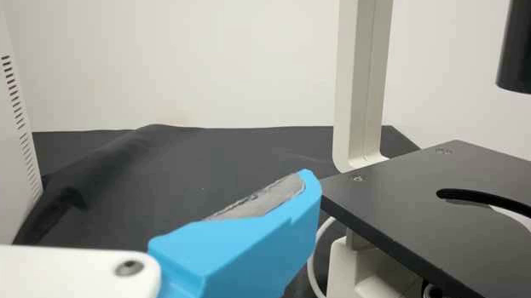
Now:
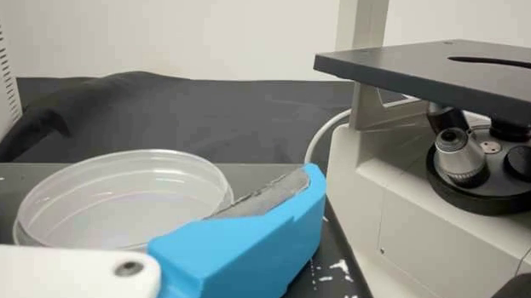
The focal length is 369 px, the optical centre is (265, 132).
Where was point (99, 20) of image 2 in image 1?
[117, 74]
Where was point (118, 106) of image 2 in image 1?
[132, 174]
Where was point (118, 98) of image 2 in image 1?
[132, 163]
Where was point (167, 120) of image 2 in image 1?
[178, 191]
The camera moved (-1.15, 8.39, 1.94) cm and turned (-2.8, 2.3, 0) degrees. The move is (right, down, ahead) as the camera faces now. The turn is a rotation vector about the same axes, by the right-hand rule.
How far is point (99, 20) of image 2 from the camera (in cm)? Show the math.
Match in image 1: (117, 74)
Lens distortion: small
Corrected for the turn = (117, 74) rotated by (2.8, -2.3, 0) degrees = (98, 54)
Parallax in y = 54 − 20 = 34 px
Pixels from centre = 54 − 132 = -78 px
Depth = (focal length × move down − pixels from centre × move ahead) / parallax = (369 × 8.39 − (-78) × 1.94) / 34 = (3095.91 − (-151.32)) / 34 = 3247.23 / 34 = 95.5 cm
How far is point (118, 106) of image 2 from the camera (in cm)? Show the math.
Match in image 1: (132, 174)
Lens distortion: small
Corrected for the turn = (132, 174) rotated by (2.8, -2.3, 0) degrees = (116, 156)
Parallax in y = 156 − 106 = 50 px
Pixels from centre = 156 − 132 = 24 px
Depth = (focal length × move down − pixels from centre × move ahead) / parallax = (369 × 8.39 − 24 × 1.94) / 50 = (3095.91 − 46.56) / 50 = 3049.35 / 50 = 61.0 cm
